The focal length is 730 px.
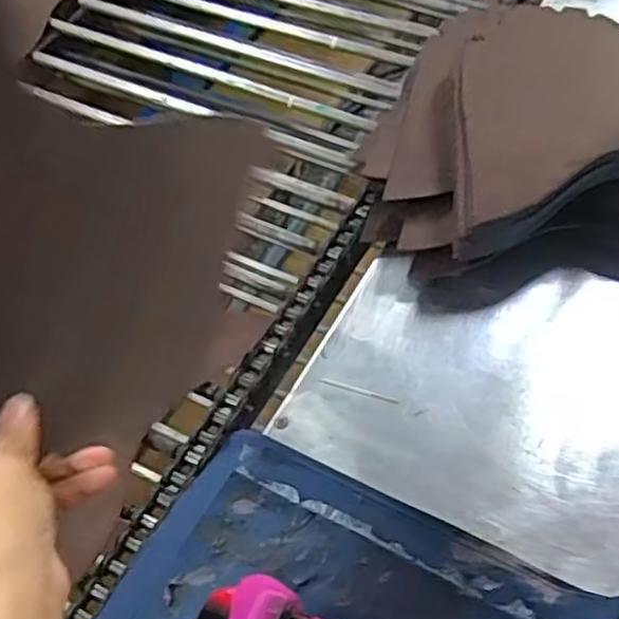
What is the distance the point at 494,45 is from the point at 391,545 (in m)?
0.44

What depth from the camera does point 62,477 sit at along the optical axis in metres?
0.36

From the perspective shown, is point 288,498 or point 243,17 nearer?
point 288,498

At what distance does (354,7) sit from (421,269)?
16.94 inches

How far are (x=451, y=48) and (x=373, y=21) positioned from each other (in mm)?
212

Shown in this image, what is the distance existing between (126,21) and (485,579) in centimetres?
75.1

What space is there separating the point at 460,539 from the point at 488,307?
0.21 meters

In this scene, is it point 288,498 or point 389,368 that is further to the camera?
point 389,368

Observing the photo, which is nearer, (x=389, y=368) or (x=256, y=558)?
(x=256, y=558)

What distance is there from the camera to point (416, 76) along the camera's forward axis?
70.9cm

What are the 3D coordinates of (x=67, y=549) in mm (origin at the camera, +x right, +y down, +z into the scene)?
(-171, 169, 502)

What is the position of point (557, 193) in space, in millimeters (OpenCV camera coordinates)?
(192, -88, 582)

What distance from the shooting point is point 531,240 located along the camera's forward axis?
0.60m

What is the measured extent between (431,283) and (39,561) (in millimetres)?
393

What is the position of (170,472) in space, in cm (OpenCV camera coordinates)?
(-10.4, 12.3, 54.2)

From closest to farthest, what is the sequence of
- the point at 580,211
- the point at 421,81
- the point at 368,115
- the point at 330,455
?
the point at 330,455 → the point at 580,211 → the point at 421,81 → the point at 368,115

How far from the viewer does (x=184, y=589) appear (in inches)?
18.00

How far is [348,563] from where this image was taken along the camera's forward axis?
468 mm

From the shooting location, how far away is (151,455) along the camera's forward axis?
21.54 inches

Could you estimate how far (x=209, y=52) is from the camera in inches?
33.45

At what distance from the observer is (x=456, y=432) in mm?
531

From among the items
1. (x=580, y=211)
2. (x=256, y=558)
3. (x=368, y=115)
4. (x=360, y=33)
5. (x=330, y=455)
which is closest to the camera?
(x=256, y=558)

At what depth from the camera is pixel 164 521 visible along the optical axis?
512 millimetres
